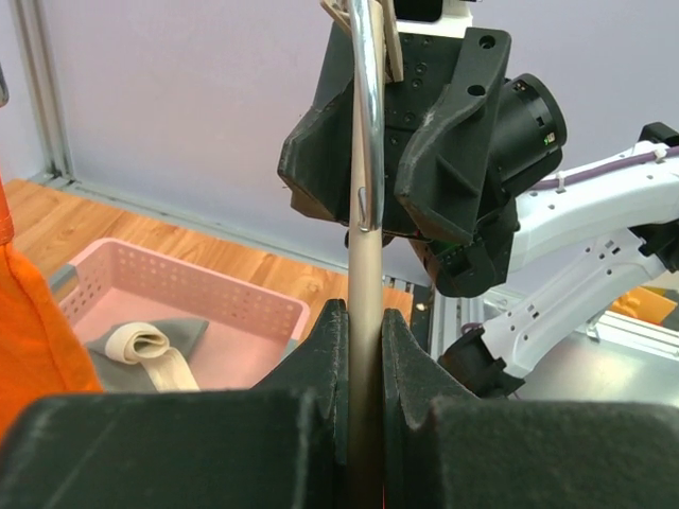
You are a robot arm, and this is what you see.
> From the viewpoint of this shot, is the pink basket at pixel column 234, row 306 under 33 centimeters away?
no
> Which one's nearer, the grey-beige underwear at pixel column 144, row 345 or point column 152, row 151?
It's the grey-beige underwear at pixel column 144, row 345.
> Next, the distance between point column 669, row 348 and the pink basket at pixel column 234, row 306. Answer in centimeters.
Straight line: 78.7 centimeters.
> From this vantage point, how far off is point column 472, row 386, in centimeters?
49.8 centimeters or so.
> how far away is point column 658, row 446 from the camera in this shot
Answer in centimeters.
I'd estimate 3.0 centimeters.
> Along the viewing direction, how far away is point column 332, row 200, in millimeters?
Its depth is about 190 millimeters.
